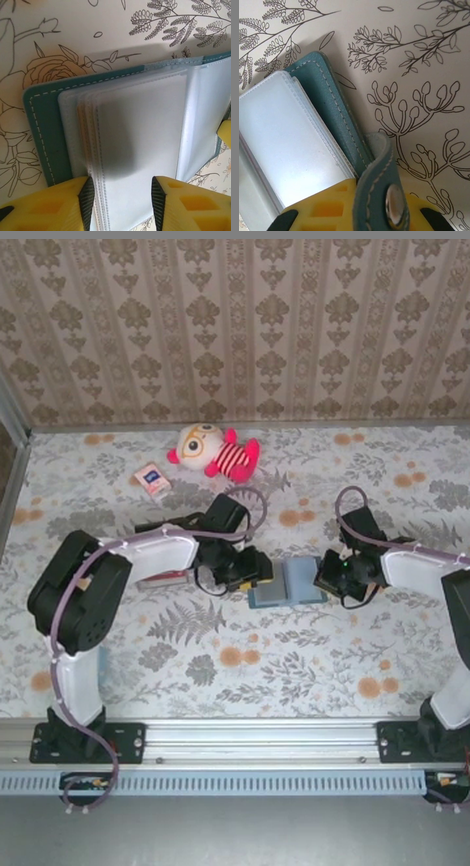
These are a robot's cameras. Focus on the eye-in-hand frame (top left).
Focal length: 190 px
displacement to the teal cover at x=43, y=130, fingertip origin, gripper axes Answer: 3.2 centimetres left, 3.4 centimetres up and 0.4 centimetres back from the fingertips.
